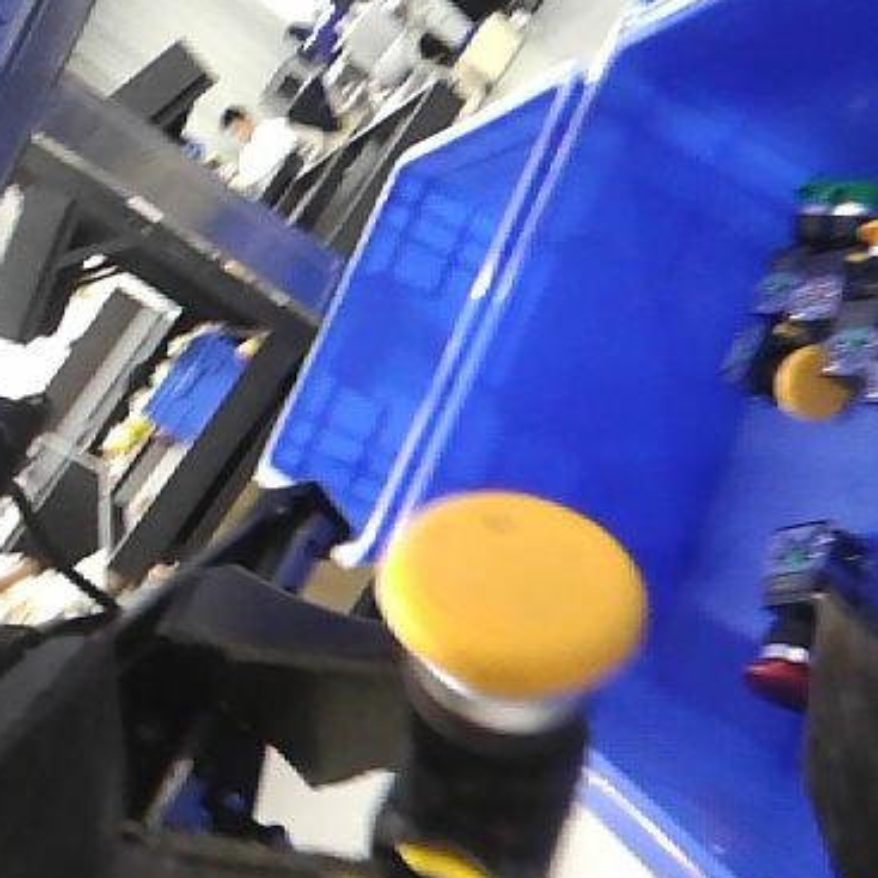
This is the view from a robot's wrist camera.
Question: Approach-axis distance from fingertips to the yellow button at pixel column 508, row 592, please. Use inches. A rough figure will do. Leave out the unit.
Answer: 2

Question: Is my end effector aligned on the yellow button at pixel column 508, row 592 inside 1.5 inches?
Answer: Yes.

